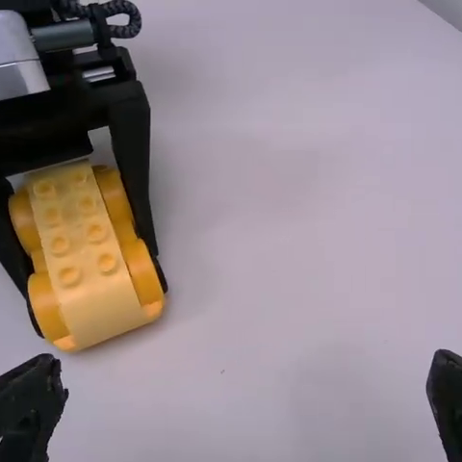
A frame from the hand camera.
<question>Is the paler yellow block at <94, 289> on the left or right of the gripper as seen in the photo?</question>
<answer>Looks like left.</answer>
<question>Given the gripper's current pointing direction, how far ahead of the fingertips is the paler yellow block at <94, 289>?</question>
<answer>Something like 2.6 in.</answer>
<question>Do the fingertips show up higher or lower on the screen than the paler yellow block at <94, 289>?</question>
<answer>In the picture, the fingertips appear lower than the paler yellow block at <94, 289>.</answer>
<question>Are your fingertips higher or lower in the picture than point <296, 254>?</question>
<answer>In the picture, the fingertips appear lower than point <296, 254>.</answer>
